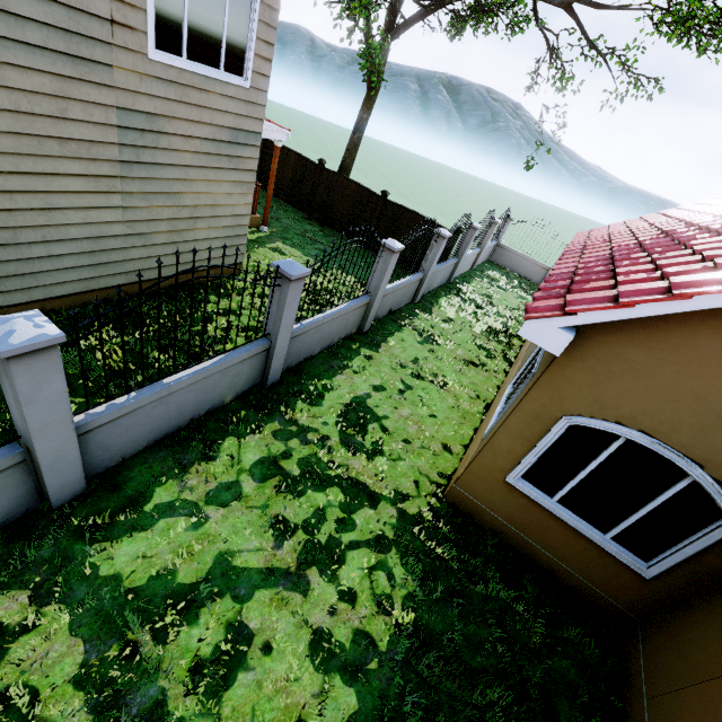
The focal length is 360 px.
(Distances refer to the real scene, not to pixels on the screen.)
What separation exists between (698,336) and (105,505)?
6619 mm

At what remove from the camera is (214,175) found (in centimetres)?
739

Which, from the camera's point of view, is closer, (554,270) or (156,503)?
(156,503)

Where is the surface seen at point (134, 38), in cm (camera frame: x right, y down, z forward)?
(-324, -462, 518)

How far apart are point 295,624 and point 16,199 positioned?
6.71 meters

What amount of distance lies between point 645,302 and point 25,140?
25.2ft

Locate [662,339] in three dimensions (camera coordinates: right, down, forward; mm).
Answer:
(3050, -222, 3648)

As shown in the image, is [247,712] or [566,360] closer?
[247,712]

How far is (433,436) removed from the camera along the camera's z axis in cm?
706

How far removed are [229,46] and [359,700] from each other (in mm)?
9577

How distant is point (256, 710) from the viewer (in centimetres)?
333

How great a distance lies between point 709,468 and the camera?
3840mm

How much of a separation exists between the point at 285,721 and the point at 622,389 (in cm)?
473

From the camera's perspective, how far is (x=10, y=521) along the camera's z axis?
12.6 feet

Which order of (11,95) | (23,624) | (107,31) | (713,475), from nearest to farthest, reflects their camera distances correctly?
1. (23,624)
2. (713,475)
3. (11,95)
4. (107,31)

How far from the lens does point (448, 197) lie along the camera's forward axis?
3478 centimetres

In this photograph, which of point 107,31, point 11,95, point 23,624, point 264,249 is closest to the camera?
point 23,624

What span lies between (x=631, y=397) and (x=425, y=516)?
322cm

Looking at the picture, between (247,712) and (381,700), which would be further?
(381,700)

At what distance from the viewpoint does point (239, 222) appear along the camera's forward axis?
8.61 meters

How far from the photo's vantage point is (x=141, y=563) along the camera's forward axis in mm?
3930

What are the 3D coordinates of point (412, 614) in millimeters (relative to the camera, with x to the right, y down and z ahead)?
(622, 3069, 4375)

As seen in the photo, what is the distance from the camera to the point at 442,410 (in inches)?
307
